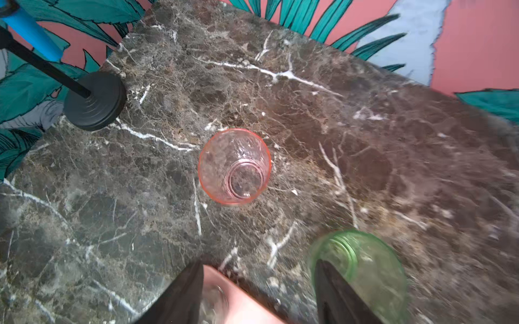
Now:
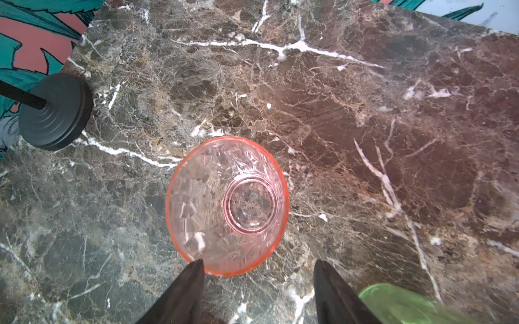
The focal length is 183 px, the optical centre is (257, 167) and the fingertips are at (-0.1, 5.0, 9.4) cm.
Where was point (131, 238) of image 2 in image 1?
[153, 200]
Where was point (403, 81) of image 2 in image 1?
[354, 106]
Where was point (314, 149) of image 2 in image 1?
[292, 146]
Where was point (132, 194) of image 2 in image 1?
[156, 168]
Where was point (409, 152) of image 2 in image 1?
[353, 153]
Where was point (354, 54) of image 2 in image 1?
[324, 84]
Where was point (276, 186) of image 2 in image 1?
[265, 169]
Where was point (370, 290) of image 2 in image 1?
[320, 240]
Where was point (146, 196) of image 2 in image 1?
[167, 170]
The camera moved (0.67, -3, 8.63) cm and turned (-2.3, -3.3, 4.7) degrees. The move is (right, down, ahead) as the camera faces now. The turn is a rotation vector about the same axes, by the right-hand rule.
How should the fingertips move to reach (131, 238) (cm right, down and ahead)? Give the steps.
Match in image 1: (153, 200)
Lens distortion: small
Without the rotation = (153, 200) rotated by (2.3, 3.3, -4.7) degrees = (170, 199)
Disparity in x = 170 - 131 = 39 px
Pixels from centre = 170 - 257 = -87 px
Depth = (focal length × move right - pixels from centre × move ahead) / disparity = (183 × 0.67 - (-87) × 8.63) / 39 = (122.61 - (-750.81)) / 39 = 873.42 / 39 = 22.4 cm
Right of the camera ≈ -15.4 cm
Down from the camera ≈ 8.2 cm
From the fingertips = (right, down, depth) - fingertips = (-15.4, 8.2, 22.4) - (-0.1, 5.0, 9.4) = (-15.3, 3.2, 13.0) cm
Between the fingers? no
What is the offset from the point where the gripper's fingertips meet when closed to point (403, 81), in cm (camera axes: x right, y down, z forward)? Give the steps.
Match in image 1: (354, 106)
Lens distortion: small
Without the rotation = (354, 106) rotated by (2.3, 3.3, -4.7) degrees = (364, 87)
Disparity in x = 364 - 403 = -39 px
Pixels from centre = 364 - 257 = 107 px
Depth = (focal length × move right - pixels from centre × move ahead) / disparity = (183 × 0.67 - 107 × 8.63) / (-39) = (122.61 - 923.41) / (-39) = -800.8 / (-39) = 20.5 cm
Right of the camera ≈ 16.5 cm
Down from the camera ≈ -9.1 cm
From the fingertips = (right, down, depth) - fingertips = (16.5, -9.1, 20.5) - (-0.1, 5.0, 9.4) = (16.6, -14.1, 11.1) cm
Between the fingers? no
